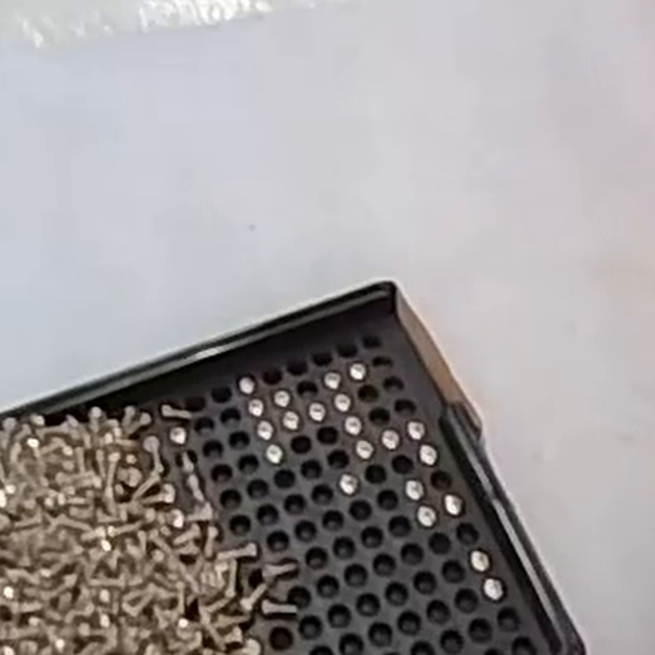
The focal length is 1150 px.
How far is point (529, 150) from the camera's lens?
314mm

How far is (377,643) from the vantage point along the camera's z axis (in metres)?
0.233

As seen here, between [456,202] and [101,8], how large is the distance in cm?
13.0

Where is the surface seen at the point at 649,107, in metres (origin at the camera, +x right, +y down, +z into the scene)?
(0.089, -0.061, 0.320)

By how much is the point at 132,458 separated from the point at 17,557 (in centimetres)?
3.2

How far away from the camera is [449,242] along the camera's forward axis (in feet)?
0.985

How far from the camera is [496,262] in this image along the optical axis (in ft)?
0.972

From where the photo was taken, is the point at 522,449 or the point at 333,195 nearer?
the point at 522,449

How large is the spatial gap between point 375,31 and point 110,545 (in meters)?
0.177

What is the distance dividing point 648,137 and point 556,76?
32mm

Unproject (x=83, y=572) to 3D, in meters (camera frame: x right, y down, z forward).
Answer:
(-0.048, 0.047, 0.232)

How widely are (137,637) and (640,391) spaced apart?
126 mm

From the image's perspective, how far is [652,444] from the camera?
26.7 centimetres

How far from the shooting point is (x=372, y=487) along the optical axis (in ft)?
0.819

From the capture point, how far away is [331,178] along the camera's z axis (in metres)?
0.310

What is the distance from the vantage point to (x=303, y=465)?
9.95 inches

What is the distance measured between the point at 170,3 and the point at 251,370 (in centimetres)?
14.1

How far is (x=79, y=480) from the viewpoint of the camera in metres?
0.244

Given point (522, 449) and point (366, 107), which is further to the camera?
point (366, 107)

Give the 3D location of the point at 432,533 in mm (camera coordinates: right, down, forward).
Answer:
(21, 41, 244)
